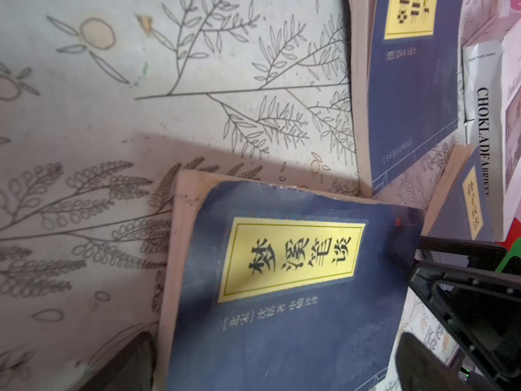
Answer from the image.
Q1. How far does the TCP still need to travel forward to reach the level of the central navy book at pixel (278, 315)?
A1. 25 mm

